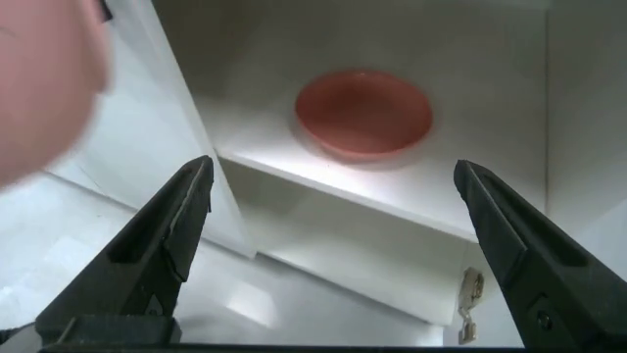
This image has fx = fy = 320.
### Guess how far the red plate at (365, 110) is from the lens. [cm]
41.7 cm or so.

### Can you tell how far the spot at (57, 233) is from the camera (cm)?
Close to 79.6 cm.

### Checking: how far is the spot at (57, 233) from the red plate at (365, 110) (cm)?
Roughly 83.6 cm.

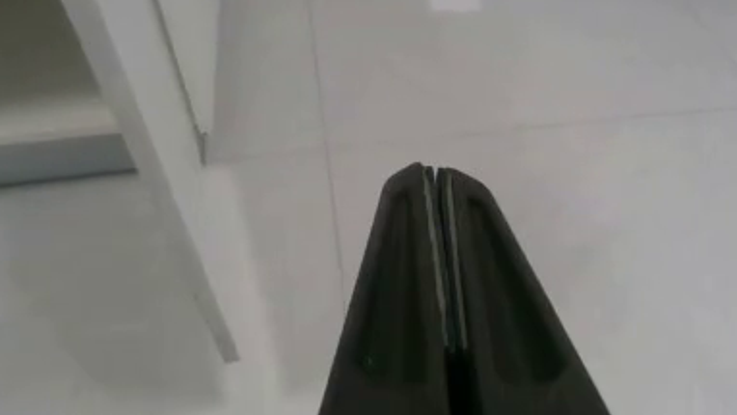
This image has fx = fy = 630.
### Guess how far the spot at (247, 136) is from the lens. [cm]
102.3 cm or so.

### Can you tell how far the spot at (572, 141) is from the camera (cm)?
Close to 99.9 cm.

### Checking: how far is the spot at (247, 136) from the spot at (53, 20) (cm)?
Roughly 35.0 cm.

